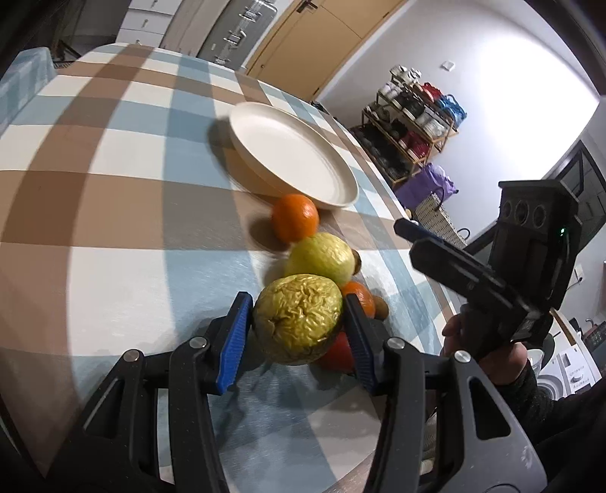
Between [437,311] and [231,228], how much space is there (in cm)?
39.2

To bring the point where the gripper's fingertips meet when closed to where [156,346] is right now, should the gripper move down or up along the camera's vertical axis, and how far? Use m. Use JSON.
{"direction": "down", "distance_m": 0.031}

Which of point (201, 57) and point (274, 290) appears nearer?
point (274, 290)

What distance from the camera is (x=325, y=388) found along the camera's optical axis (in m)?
0.160

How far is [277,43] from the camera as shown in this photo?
74.12 inches

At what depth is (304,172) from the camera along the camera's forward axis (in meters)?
0.336

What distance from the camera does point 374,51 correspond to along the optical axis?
2102mm

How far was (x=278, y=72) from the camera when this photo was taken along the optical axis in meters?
2.225

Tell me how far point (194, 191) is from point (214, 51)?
189.6 centimetres

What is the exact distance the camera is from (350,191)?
0.362m

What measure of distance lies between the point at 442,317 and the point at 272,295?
412mm

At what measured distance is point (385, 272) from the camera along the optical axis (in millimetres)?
322

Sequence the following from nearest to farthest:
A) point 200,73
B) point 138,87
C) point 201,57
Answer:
1. point 138,87
2. point 200,73
3. point 201,57

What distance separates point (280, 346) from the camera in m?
0.097

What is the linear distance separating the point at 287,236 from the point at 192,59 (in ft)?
1.710

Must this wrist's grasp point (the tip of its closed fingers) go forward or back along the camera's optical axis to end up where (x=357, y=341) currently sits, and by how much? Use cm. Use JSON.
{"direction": "back", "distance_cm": 4.6}

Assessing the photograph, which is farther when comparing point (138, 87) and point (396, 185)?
point (396, 185)

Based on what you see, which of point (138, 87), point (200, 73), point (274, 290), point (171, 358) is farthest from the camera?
point (200, 73)

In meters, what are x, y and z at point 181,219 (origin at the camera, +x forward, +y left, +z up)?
(0.174, 0.094, 0.015)

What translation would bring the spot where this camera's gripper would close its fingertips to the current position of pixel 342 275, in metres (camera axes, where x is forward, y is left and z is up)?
(0.033, -0.033, 0.007)

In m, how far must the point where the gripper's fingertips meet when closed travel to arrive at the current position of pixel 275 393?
0.076

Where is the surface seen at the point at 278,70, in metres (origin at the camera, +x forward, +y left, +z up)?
(2.206, 0.214, 1.939)

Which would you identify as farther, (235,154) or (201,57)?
(201,57)

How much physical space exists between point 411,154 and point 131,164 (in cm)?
190.7

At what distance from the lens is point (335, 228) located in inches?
12.04

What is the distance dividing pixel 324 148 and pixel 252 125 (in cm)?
13.7

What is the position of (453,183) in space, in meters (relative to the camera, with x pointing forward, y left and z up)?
(1.487, -1.213, 0.418)
